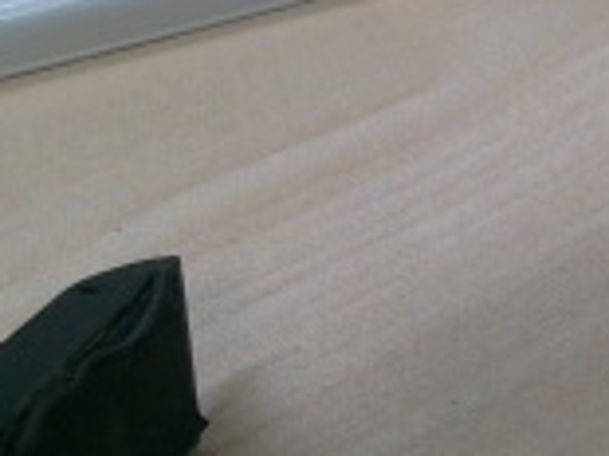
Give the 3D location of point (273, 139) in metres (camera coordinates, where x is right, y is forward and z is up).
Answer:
(-0.004, 0.127, 0.013)

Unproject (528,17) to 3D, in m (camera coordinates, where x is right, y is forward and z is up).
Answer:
(0.035, 0.132, 0.033)

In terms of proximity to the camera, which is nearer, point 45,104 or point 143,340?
point 143,340

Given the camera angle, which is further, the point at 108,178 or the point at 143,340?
the point at 108,178

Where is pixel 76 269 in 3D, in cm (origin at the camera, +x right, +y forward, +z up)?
(-3.0, 12.1, -0.6)

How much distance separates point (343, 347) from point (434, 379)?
12mm

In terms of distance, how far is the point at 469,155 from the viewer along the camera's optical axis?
12.1 centimetres

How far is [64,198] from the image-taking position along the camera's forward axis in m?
0.128

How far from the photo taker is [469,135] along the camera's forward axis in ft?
0.402

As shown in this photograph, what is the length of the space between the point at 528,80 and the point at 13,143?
7.6 centimetres

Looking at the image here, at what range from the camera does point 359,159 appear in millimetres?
123

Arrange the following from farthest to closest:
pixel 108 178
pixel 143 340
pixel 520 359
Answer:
pixel 108 178 > pixel 520 359 > pixel 143 340

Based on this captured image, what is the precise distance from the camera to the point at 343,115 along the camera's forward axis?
0.418ft

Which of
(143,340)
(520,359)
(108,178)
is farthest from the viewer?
(108,178)

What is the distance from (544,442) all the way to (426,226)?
3.4cm

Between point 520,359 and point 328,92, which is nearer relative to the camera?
point 520,359

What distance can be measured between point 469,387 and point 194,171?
51 mm

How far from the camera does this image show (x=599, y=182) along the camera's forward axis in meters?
0.115

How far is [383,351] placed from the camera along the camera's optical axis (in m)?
0.108

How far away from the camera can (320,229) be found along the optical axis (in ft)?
0.388

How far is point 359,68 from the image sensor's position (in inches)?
5.19

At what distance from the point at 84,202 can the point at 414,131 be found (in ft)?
0.155
